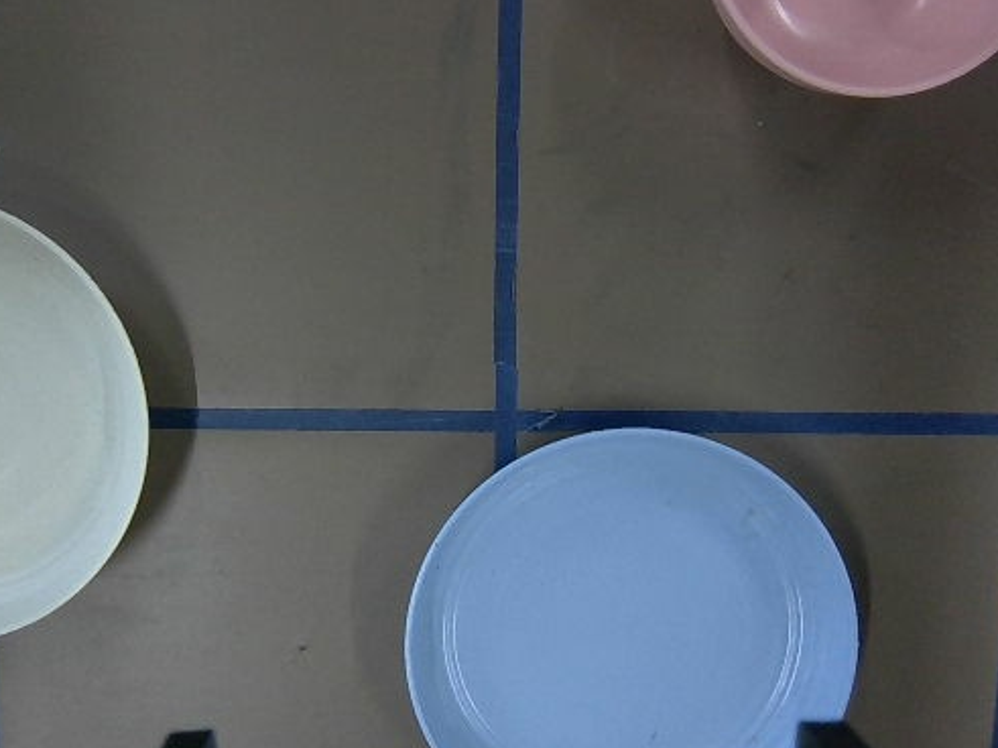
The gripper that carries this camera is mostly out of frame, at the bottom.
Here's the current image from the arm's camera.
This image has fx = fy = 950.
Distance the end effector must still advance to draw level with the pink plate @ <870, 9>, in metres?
~0.260 metres
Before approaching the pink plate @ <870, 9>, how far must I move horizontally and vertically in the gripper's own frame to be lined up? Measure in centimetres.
17.2 centimetres to the right / 19.7 centimetres up
